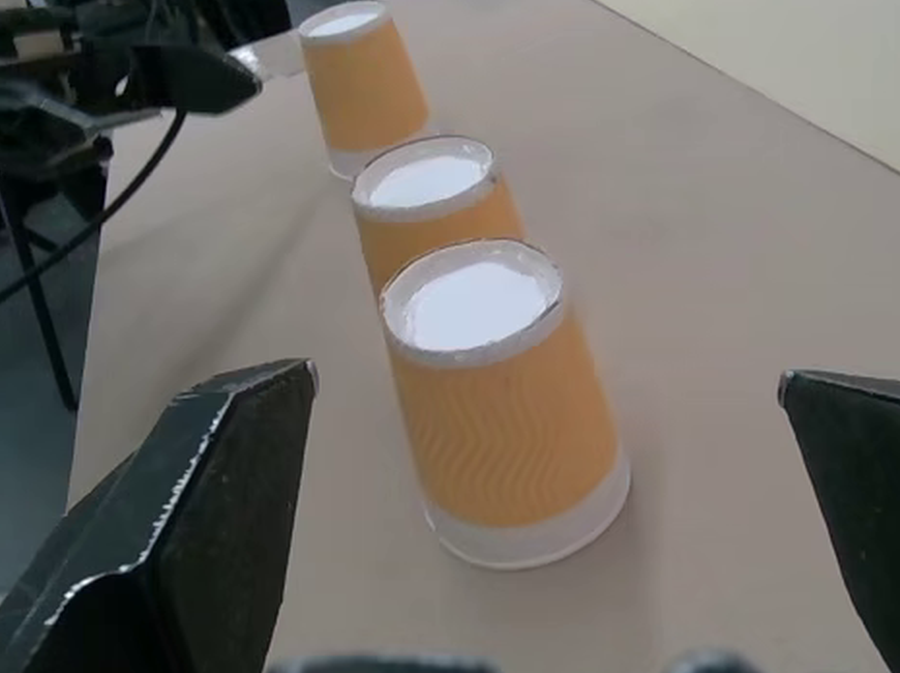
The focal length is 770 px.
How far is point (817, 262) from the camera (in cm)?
31.8
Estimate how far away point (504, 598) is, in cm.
23.3
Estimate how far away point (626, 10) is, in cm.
58.8
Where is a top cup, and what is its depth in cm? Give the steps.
Position in the image: (360, 74)
Endpoints: (313, 99), (415, 73)
Size in the image = √((415 - 313)² + (99 - 73)²) = 105 px
True size ≈ 5.9 cm
Depth = focal length × true size / size in the image = 770 × 5.9 / 105 = 43.3 cm
